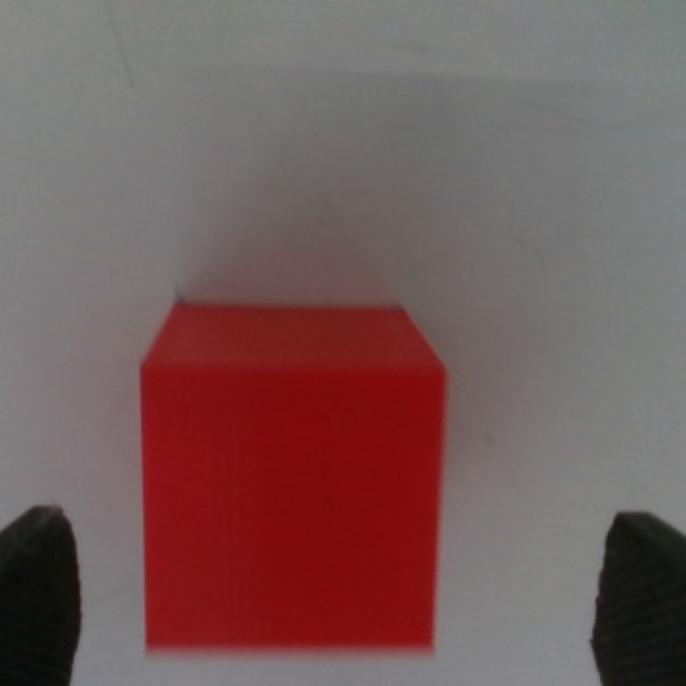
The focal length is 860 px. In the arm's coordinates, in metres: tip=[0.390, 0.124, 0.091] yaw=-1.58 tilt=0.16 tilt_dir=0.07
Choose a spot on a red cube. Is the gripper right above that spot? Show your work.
Red cube: at (292, 475)
Spot straight below the gripper: (335, 494)
Gap right in the image ≈ -0.007 m
Gap up in the image ≈ 0.004 m
Image right, in the arm's axes = (cos(yaw), sin(yaw)) = (cos(-1.58), sin(-1.58)) = (-0.009, -1.000)
Image up, in the arm's axes = (-sin(yaw), cos(yaw)) = (1.000, -0.009)
Move = gap right · image right + gap up · image up = -0.007 · (-0.009, -1.000) + 0.004 · (1.000, -0.009) = (0.004, 0.007) m
New position = tip + move = (0.390, 0.124) + (0.004, 0.007) = (0.394, 0.131) m
Length of the move = √(0.004² + 0.007²) = 0.008 m
Lined up (within 0.02 m)? 0.008 < 0.02, so yes
